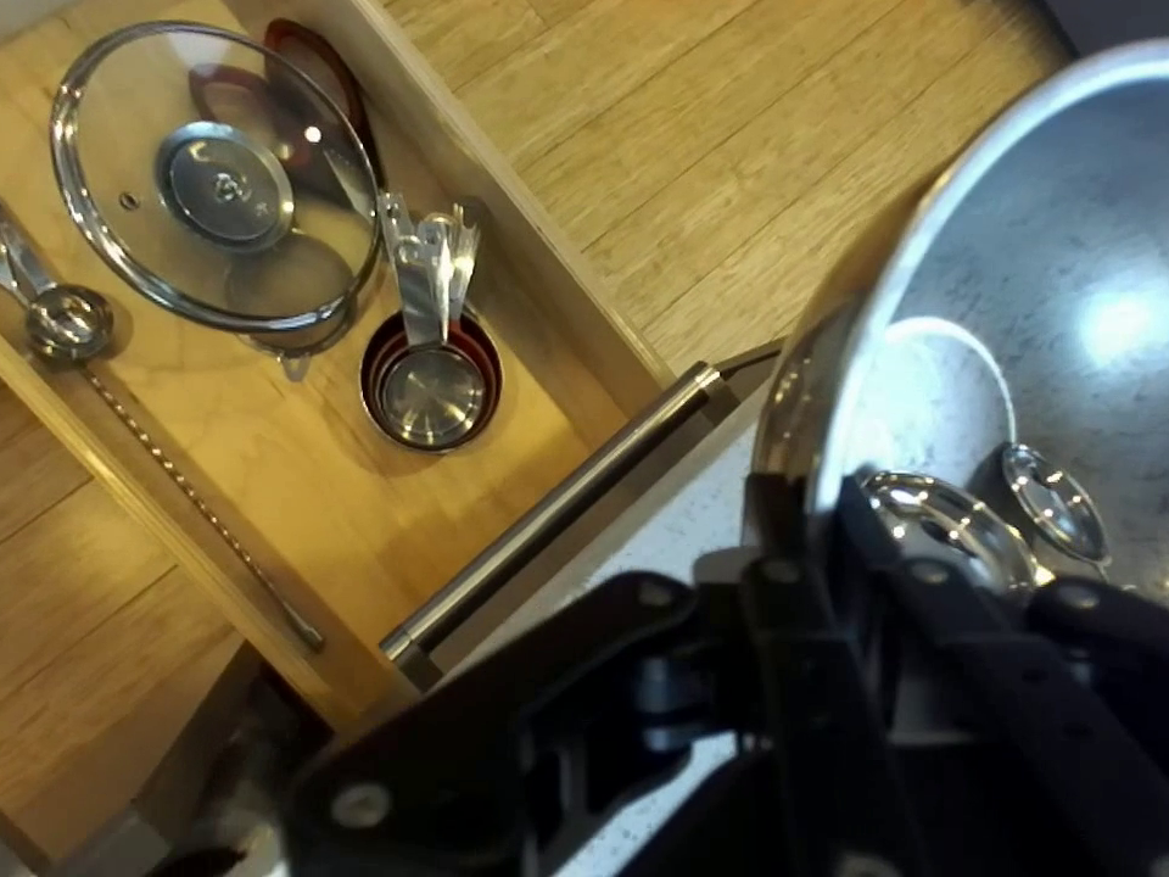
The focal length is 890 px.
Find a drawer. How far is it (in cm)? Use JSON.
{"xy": [358, 519], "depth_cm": 54.2}
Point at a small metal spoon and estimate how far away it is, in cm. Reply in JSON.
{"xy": [66, 308], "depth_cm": 48.2}
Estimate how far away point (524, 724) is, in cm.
9.5
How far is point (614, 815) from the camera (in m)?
0.11
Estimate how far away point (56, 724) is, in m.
0.99
